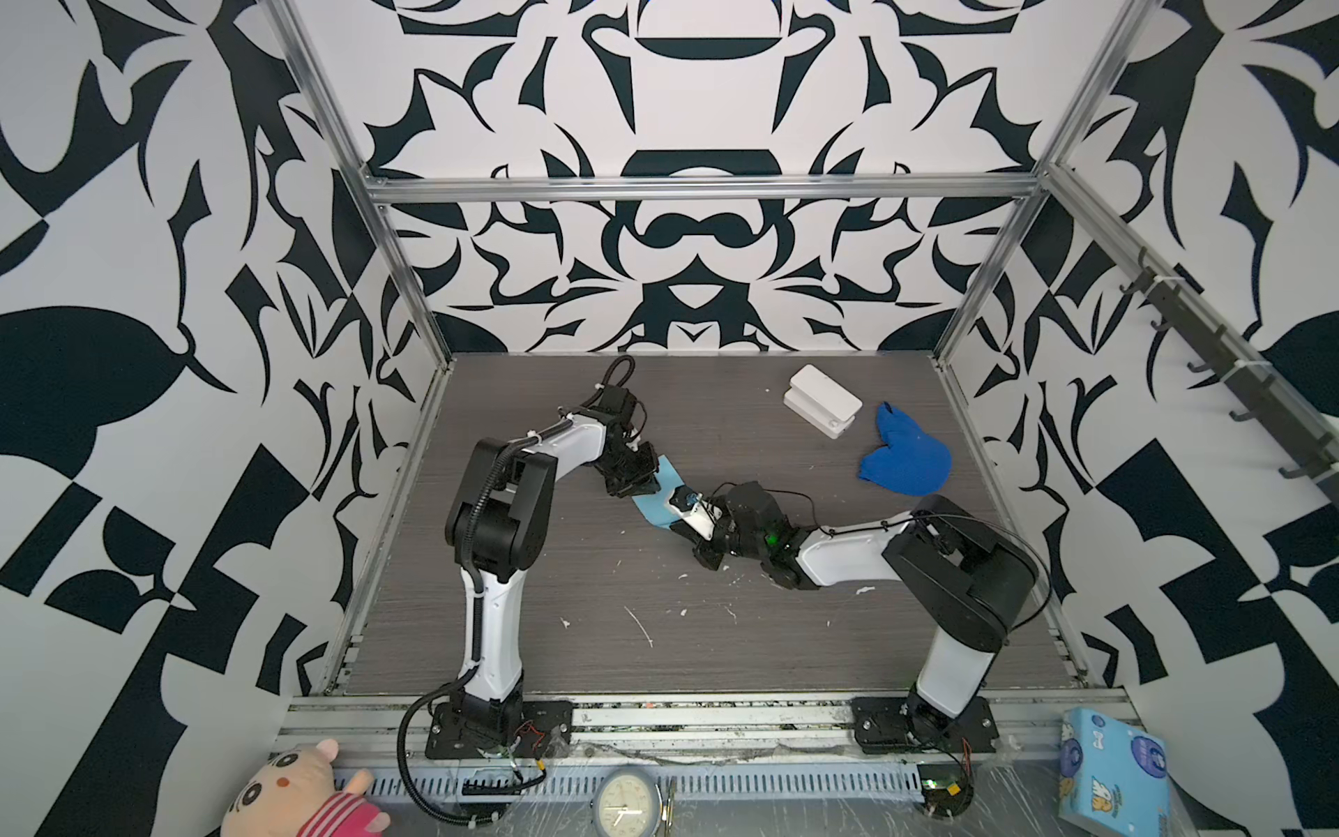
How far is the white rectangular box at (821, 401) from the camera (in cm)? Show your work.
Actual size: about 15.8 cm
Endpoints: (788, 379), (854, 423)
Size in the image = sqrt((854 - 788)^2 + (423 - 379)^2) = 79 px
Focal length: about 530 px
Distance = focal length * actual size / size in the image = 530 * 15.8 / 79 = 106.0 cm
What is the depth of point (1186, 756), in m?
0.687
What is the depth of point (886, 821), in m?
0.690
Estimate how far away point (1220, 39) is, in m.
0.656
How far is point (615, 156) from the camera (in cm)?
93.0
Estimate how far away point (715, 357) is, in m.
1.288
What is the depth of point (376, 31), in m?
0.789
